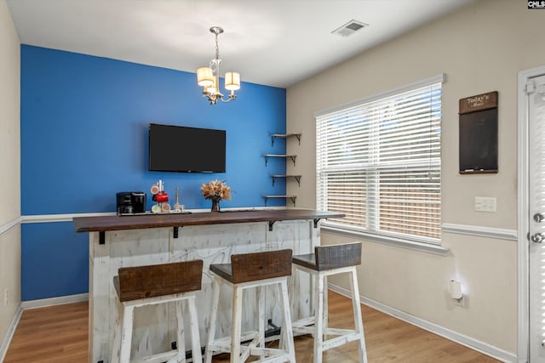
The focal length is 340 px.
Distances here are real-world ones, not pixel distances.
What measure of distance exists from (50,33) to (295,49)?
8.18 ft

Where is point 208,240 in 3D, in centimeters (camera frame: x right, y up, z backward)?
(-47, -43, -250)

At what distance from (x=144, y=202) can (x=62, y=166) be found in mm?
974

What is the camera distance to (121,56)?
3.99 meters

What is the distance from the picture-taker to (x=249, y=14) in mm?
2986

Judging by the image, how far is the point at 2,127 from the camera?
2.63m

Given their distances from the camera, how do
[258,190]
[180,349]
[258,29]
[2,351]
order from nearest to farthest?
[180,349] → [2,351] → [258,29] → [258,190]

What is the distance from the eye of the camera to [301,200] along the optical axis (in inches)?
196

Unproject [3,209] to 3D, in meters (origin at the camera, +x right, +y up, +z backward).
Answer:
(-2.14, -0.22, -2.71)

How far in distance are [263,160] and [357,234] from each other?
1872 millimetres

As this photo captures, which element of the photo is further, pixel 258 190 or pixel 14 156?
pixel 258 190

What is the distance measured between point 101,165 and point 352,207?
118 inches

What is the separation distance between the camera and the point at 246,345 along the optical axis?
251 cm

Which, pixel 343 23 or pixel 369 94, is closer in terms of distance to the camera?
pixel 343 23

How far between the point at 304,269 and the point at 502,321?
1558mm

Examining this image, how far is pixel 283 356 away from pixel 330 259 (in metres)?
0.67

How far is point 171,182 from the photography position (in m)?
4.38

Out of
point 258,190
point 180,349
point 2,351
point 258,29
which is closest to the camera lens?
point 180,349

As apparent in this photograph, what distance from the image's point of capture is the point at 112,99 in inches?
160

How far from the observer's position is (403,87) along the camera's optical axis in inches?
131

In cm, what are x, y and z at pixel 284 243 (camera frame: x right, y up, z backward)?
(10, -51, -280)

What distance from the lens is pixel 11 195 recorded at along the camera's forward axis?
3.08 meters

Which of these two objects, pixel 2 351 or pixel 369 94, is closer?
pixel 2 351
